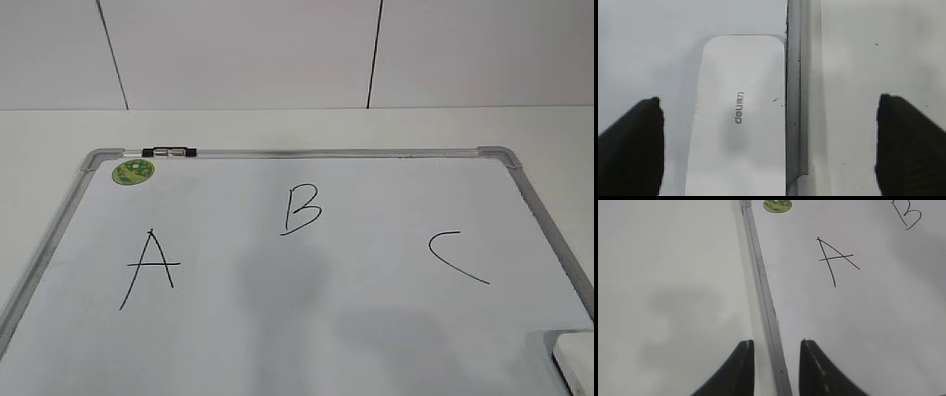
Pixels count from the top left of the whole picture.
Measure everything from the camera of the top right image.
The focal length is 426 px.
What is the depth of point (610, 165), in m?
0.085
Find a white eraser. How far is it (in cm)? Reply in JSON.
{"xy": [737, 126], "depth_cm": 27.2}
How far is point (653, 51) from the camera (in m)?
0.345
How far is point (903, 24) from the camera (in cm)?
36.4
